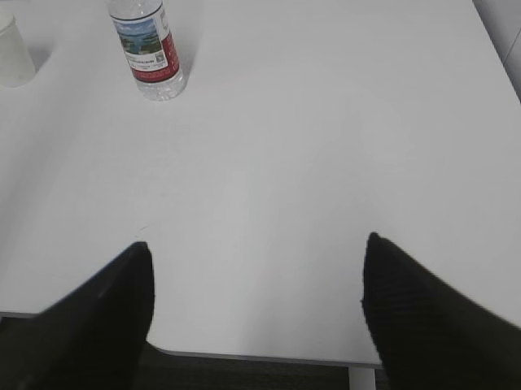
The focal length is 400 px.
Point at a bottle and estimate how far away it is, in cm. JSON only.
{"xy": [140, 20], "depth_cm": 45.2}
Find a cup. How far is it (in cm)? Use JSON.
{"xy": [17, 65], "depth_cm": 57.0}
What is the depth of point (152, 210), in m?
0.437
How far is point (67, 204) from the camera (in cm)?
44.8
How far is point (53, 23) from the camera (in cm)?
67.9
